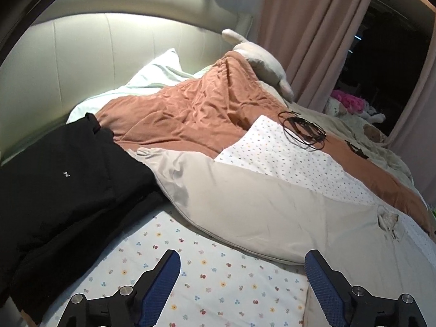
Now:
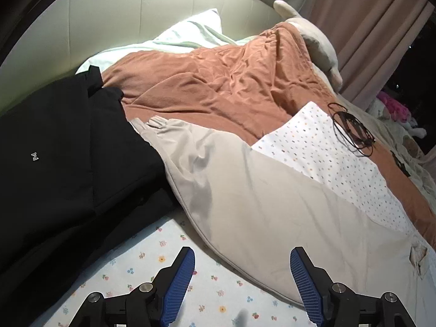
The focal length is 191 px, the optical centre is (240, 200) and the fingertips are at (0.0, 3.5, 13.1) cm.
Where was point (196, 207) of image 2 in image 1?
[178, 198]
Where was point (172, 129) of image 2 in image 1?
[154, 154]
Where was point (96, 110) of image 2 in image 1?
[101, 143]
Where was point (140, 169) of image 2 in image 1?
[139, 176]
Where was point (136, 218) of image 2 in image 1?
[140, 208]
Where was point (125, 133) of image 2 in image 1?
[125, 157]
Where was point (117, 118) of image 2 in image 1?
[116, 148]
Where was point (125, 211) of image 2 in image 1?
[133, 203]
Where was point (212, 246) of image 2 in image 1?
[192, 222]
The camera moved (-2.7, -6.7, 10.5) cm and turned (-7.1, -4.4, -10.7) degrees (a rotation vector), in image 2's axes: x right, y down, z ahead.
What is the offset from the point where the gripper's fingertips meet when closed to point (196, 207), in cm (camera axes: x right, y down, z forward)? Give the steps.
In image 1: (178, 198)
Lens distortion: small
Without the rotation = (178, 198) rotated by (7.1, 4.4, 10.7) degrees = (197, 165)
Shift in y = 165 − 207 = -42 px
Pixels from centre = 165 − 200 = -35 px
Depth = (focal length × move down − pixels from centre × move ahead) ÷ shift = (191 × (-6.7) − (-35) × 10.5) ÷ (-42) = (-1279.7 − (-367.5)) ÷ (-42) = -912.2 ÷ (-42) = 21.7 cm
Right of the camera = (x − centre x) × depth ÷ focal length = (196 − 240) × 21.7 ÷ 191 = -5.0 cm
Down from the camera = (y − centre y) × depth ÷ focal length = (207 − 200) × 21.7 ÷ 191 = 0.8 cm
Offset = (right, down, depth) − fingertips = (-5.0, 0.8, 21.7) − (0.0, 3.5, 13.1) = (-5.0, -2.7, 8.6) cm
Is that point where the fingertips would close? no
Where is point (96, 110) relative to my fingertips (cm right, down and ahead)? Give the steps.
In image 1: (101, 143)
Lens distortion: too large to triangulate
Estimated depth ≈ 16.8 cm
Right of the camera ≈ -18.2 cm
Down from the camera ≈ -11.3 cm
Offset = (right, down, depth) − fingertips = (-18.2, -11.3, 16.8) − (0.0, 3.5, 13.1) = (-18.2, -14.8, 3.7) cm
Is that point where the fingertips would close? no
